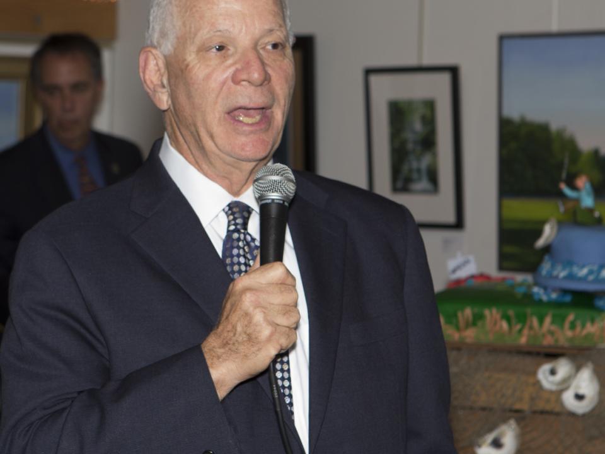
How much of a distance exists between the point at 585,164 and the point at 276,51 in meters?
2.55

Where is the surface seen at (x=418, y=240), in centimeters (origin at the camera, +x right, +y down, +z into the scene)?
(23, 3, 184)

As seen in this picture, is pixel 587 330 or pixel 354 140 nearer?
pixel 587 330

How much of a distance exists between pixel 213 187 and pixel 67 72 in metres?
2.68

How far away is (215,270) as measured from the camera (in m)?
1.59

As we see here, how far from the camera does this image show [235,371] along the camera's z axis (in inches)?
55.5

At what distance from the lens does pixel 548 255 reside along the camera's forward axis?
279cm

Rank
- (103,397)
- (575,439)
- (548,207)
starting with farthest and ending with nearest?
(548,207) > (575,439) > (103,397)

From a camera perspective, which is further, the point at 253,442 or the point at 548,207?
the point at 548,207

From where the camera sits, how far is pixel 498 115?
410 centimetres

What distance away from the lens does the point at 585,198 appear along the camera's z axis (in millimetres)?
2902

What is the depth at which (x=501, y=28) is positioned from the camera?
4074 mm

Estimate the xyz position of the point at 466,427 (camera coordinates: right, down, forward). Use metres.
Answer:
(0.42, 0.52, 2.43)

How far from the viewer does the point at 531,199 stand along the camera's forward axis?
159 inches

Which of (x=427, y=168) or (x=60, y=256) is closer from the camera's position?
(x=60, y=256)

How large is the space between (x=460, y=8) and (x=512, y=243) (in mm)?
1064

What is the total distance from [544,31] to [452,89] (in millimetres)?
457

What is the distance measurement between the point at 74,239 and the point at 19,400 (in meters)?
0.28

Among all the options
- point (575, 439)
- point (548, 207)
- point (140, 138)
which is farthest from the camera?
point (140, 138)

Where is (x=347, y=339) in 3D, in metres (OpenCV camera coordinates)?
(0.08, 0.20, 1.65)

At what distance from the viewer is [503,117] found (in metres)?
4.09

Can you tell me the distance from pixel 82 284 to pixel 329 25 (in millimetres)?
3188

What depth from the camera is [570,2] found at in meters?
3.93
